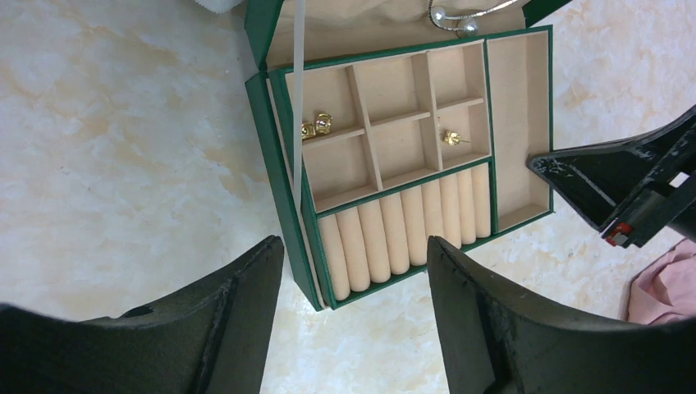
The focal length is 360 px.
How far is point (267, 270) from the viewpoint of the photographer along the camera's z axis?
0.400 feet

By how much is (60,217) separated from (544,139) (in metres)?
0.37

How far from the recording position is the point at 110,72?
0.23 meters

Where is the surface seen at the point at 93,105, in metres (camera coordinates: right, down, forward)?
(-0.170, -0.060, 0.229)

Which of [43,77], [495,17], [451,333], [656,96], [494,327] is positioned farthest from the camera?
[656,96]

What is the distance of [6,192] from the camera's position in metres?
0.22

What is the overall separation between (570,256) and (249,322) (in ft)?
1.61

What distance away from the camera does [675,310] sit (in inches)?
23.00

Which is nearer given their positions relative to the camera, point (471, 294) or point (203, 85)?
point (471, 294)

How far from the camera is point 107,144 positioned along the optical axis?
236 millimetres

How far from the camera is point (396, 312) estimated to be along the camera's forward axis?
365 mm

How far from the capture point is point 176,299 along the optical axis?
8.3cm

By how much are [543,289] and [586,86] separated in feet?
0.85

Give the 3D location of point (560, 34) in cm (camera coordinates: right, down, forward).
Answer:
(23.2, -18.2, 39.3)

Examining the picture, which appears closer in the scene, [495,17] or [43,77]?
[43,77]

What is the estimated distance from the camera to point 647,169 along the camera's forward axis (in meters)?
0.23

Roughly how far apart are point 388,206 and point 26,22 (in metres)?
0.25
